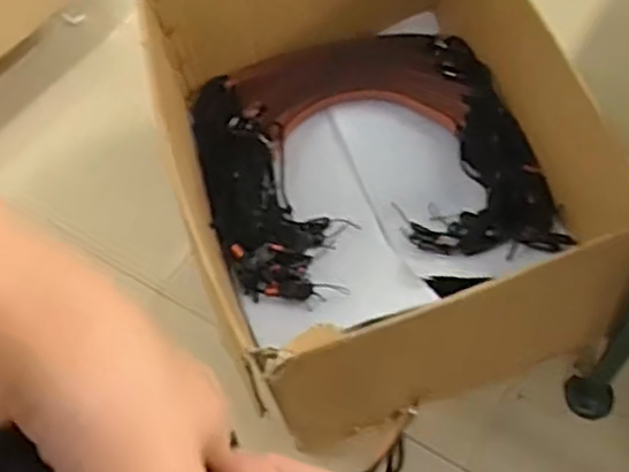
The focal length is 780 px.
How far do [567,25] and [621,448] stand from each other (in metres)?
0.94

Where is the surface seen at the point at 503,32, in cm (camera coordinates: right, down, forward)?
(29.8, -32.1, 121.9)

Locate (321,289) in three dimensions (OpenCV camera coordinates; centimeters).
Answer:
(1.0, 7.9, 114.5)

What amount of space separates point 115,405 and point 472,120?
1.16 metres

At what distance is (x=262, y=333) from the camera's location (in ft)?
3.60

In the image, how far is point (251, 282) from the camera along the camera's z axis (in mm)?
1157

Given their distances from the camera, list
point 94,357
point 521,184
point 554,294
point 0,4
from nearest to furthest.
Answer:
point 94,357 → point 554,294 → point 521,184 → point 0,4

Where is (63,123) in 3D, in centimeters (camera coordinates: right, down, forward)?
(-52.9, -23.7, 165.4)

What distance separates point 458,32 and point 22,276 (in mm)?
1254

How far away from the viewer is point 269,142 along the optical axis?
51.28 inches

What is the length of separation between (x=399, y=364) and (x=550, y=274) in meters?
0.21

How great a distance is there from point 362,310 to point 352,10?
550 mm

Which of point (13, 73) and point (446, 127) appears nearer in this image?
point (446, 127)

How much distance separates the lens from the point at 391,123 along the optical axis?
130.3cm

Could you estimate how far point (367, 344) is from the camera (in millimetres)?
898

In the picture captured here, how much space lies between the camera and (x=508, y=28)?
120.7 cm

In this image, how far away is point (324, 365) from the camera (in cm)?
89.4

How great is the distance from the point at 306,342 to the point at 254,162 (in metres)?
0.50

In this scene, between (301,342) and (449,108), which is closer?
(301,342)

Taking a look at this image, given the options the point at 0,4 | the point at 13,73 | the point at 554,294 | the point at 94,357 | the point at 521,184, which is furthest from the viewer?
the point at 13,73

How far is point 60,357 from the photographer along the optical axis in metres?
0.17

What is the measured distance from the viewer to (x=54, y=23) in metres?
1.79

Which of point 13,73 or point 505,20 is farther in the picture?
point 13,73
